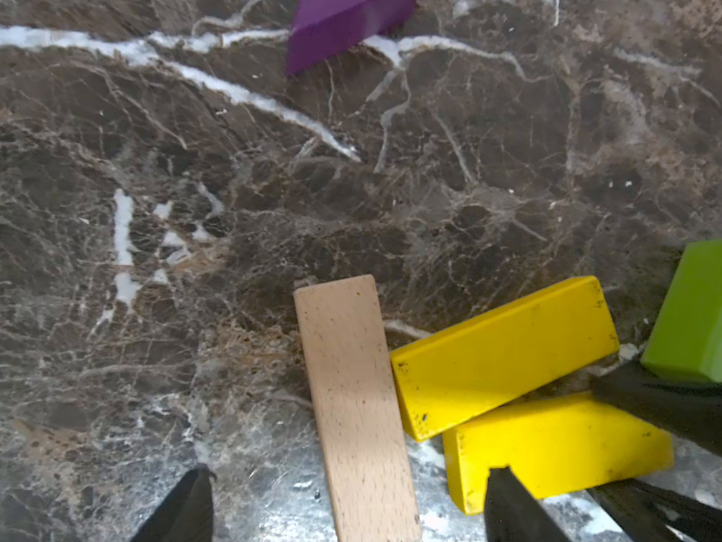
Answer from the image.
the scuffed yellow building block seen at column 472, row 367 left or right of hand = right
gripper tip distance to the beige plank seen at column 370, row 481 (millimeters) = 59
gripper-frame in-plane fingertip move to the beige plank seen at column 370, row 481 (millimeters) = right: 8, down: 46
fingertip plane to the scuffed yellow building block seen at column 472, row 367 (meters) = 0.060
